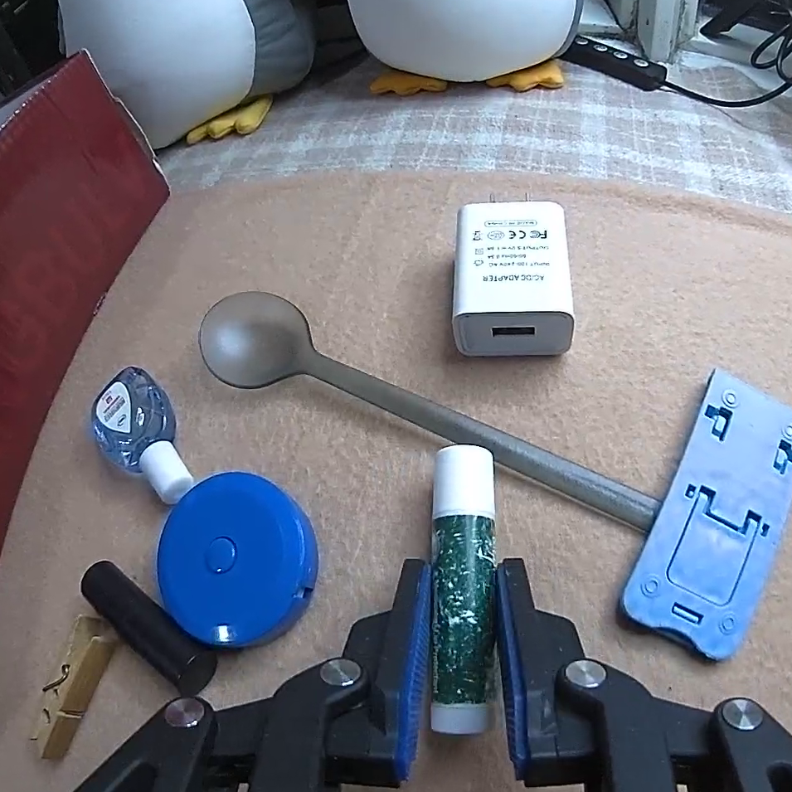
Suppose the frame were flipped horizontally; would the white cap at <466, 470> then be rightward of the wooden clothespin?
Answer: no
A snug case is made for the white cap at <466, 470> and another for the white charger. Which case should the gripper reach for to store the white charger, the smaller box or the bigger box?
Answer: the bigger box
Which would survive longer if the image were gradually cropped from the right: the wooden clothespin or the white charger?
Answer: the wooden clothespin
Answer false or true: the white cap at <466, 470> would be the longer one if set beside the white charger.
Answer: false
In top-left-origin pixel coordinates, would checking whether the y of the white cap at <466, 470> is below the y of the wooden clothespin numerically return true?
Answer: yes
